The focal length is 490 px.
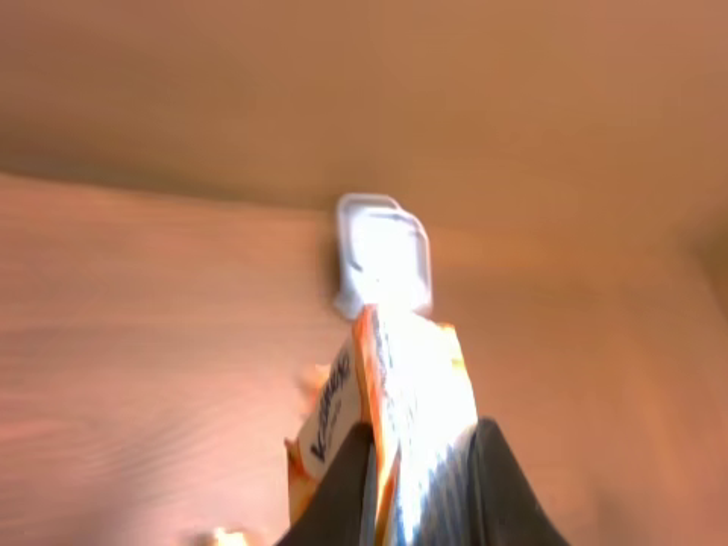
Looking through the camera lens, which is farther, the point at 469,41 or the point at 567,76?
the point at 567,76

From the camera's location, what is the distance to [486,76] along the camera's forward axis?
0.504 metres

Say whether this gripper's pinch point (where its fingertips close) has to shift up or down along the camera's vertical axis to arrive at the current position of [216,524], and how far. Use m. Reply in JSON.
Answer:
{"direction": "down", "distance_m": 0.199}

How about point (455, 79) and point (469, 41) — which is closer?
point (469, 41)

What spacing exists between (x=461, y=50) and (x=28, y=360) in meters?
0.499

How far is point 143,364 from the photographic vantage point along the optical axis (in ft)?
1.685

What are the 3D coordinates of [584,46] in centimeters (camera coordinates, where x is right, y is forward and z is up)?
(22.6, 48.2, 23.3)

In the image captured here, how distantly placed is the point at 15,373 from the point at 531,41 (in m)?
0.572

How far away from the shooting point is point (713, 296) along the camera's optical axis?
39.51 inches

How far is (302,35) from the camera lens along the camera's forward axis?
0.444 meters

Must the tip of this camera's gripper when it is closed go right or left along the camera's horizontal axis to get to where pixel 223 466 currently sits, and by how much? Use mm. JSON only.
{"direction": "left", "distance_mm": 145}

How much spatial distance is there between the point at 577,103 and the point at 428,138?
17.9cm

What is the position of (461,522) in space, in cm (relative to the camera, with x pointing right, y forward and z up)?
(1.2, 6.1, -3.1)

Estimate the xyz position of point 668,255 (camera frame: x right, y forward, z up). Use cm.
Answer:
(65.3, 99.3, 3.8)

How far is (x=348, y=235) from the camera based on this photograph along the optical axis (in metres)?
0.593

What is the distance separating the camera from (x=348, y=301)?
0.601 m

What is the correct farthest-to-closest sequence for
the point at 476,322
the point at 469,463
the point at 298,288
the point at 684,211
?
the point at 684,211 > the point at 476,322 > the point at 298,288 > the point at 469,463

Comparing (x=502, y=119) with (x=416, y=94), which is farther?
(x=502, y=119)

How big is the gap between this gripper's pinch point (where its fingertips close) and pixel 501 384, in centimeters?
61.7

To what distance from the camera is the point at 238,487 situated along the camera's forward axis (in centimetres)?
49.3

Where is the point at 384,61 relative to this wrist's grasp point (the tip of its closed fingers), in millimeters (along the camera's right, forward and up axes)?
(12, 382, 239)

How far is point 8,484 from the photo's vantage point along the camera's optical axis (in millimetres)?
433

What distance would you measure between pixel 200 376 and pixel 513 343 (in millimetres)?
432

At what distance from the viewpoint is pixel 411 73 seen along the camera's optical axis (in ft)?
1.617

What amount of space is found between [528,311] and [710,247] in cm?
54.3

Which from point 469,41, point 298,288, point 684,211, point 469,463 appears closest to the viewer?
point 469,463

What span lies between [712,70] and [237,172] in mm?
565
